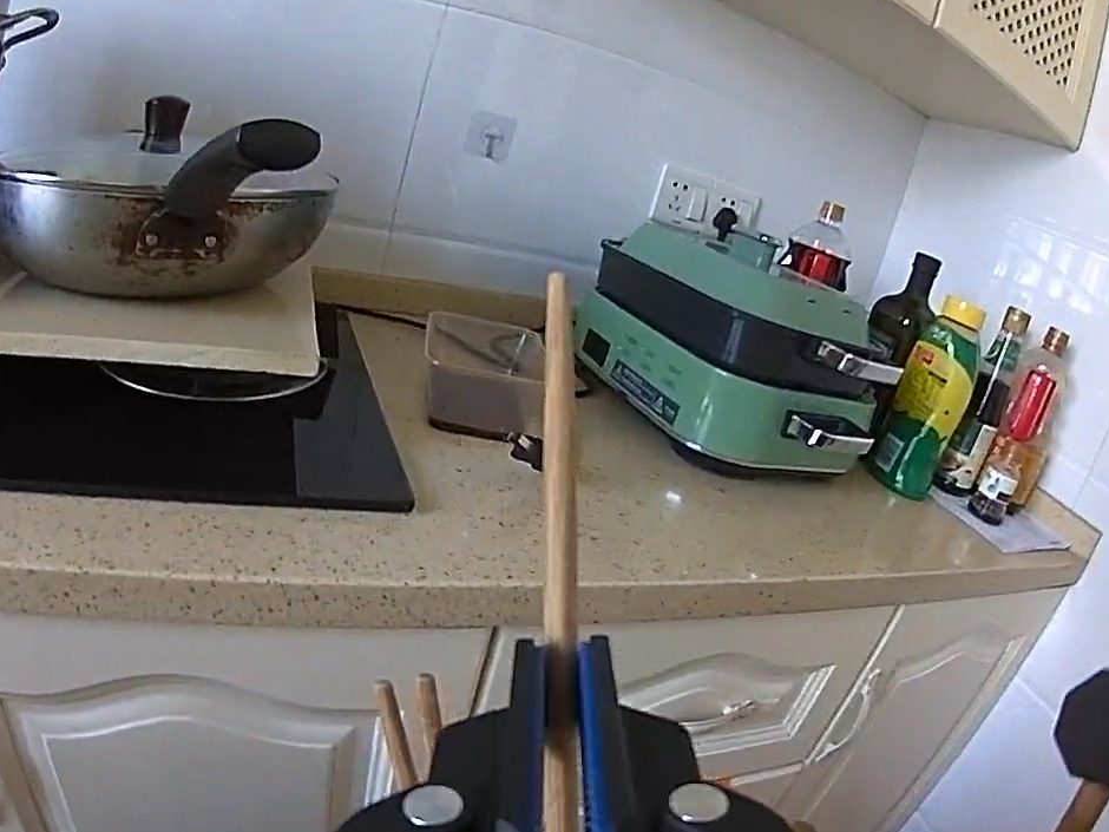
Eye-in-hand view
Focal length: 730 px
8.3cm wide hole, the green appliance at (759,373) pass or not No
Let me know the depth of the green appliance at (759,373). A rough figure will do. 62cm, roughly.
